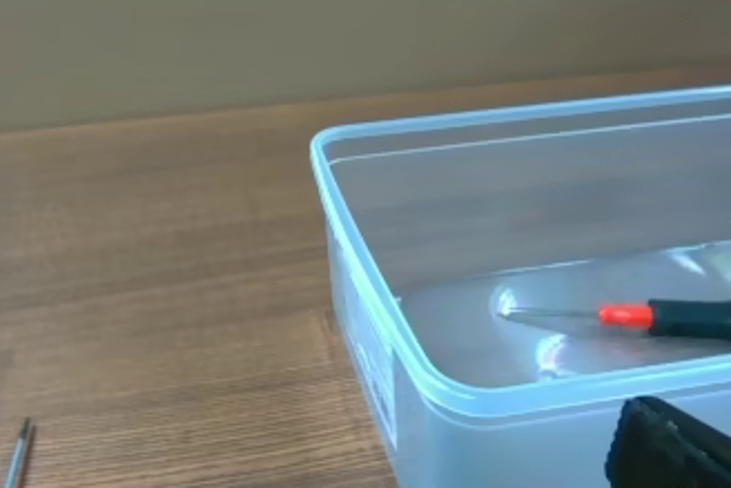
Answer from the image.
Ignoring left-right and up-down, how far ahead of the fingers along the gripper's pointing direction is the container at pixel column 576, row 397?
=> It's 8.0 cm.
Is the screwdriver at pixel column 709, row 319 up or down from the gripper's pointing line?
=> It's down.
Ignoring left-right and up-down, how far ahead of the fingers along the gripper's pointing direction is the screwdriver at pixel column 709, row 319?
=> It's 20.7 cm.
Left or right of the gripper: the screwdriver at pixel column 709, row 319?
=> It's right for the screwdriver at pixel column 709, row 319.
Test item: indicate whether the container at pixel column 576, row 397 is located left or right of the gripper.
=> The answer is right.
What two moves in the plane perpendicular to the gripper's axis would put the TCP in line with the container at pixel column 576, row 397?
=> The gripper should go 8.3 cm right and 6.9 cm down.
